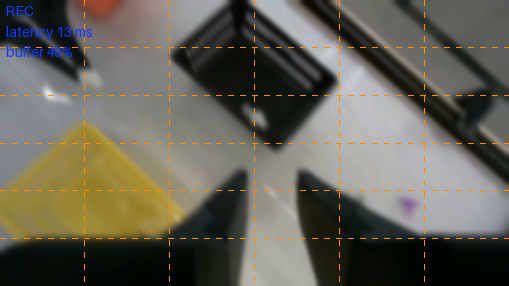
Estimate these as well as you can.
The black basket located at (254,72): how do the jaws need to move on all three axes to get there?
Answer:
Relative to the jaws and in their own frame, the black basket located at (254,72) is 0.8 cm to the left, 2.2 cm up and 25.1 cm forward.
